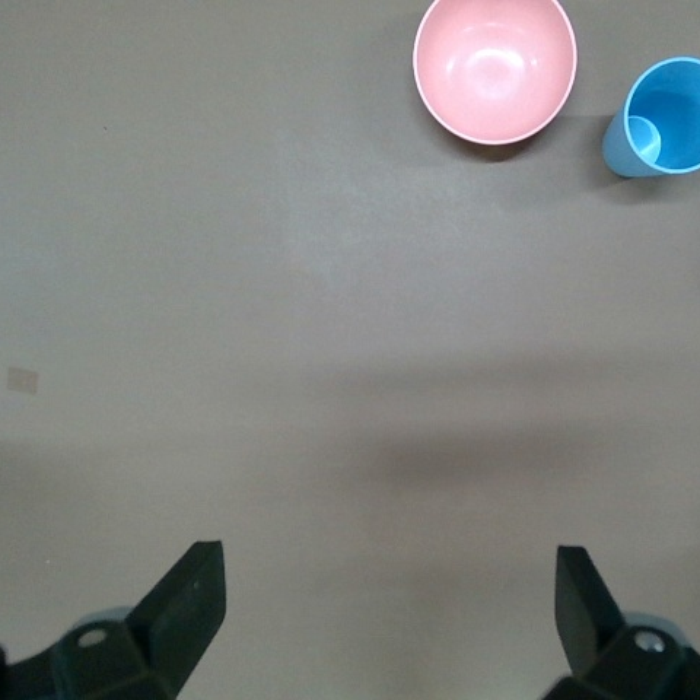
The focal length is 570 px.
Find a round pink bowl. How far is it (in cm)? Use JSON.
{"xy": [495, 61], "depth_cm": 50.4}
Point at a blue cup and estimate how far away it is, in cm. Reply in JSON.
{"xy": [673, 124], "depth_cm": 49.0}
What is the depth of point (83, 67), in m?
0.520
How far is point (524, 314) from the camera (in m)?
0.548
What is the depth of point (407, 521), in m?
0.578
